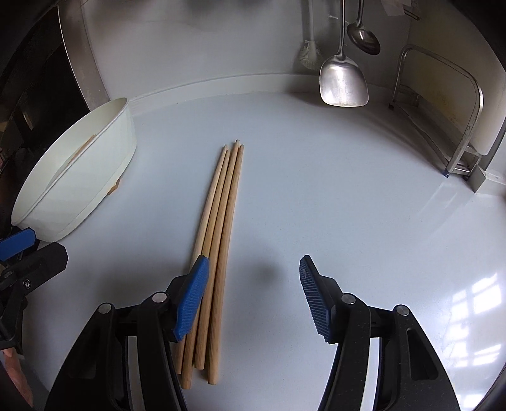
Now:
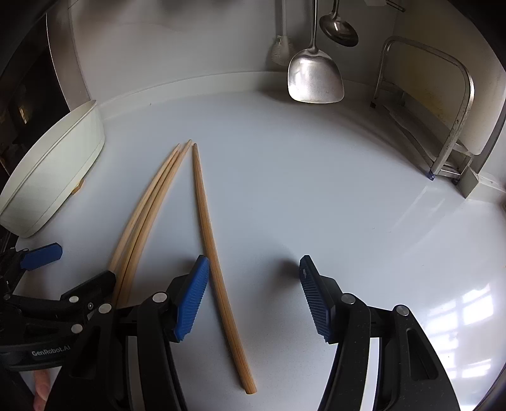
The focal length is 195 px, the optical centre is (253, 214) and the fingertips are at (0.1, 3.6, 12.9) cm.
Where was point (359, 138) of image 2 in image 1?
[381, 139]
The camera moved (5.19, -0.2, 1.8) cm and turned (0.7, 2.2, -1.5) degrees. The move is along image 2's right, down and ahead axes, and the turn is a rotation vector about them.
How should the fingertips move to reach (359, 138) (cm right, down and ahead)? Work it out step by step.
Same point in image 1: (381, 139)
Lens distortion: too large to triangulate
Depth by eye ≈ 21.5 cm
Right of the camera ≈ 13.8 cm
Down from the camera ≈ -10.0 cm
From the fingertips = (right, down, depth) − fingertips = (13.8, -10.0, 21.5) − (0.1, 3.6, 12.9) = (13.7, -13.6, 8.6) cm
Between the fingers? no
